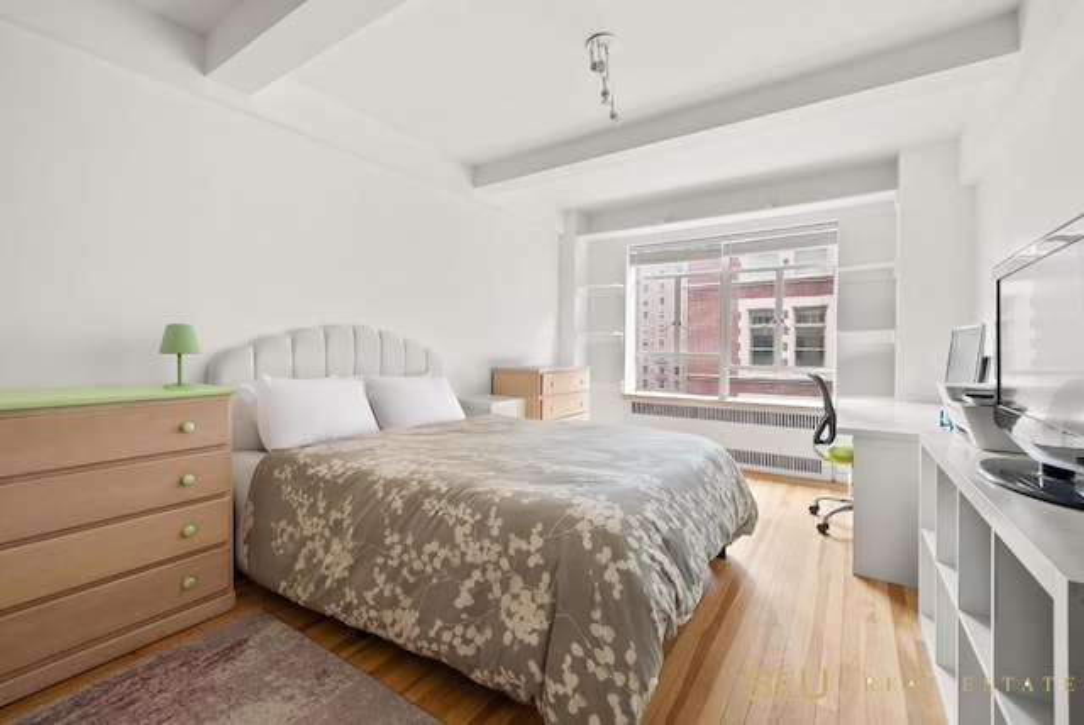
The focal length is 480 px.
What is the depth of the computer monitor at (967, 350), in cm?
239.1
